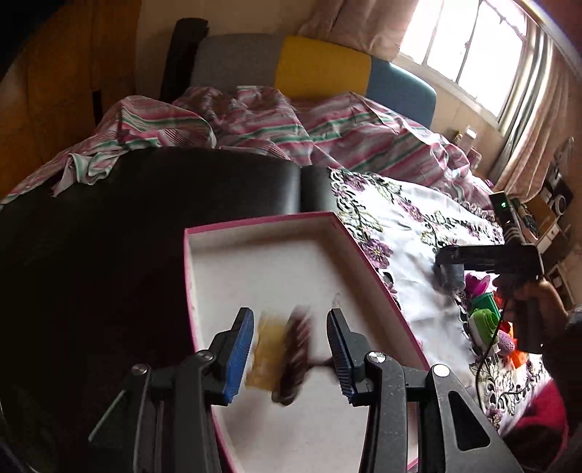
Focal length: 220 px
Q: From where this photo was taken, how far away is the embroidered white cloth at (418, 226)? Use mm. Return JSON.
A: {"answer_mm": 388}
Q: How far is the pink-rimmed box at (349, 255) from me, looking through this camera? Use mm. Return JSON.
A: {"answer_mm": 266}
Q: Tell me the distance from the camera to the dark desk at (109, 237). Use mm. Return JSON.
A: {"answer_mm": 240}
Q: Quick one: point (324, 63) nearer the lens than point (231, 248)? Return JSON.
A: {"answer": false}
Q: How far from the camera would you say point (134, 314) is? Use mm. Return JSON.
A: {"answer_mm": 187}
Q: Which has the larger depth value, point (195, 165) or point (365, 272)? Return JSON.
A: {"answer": "point (195, 165)"}
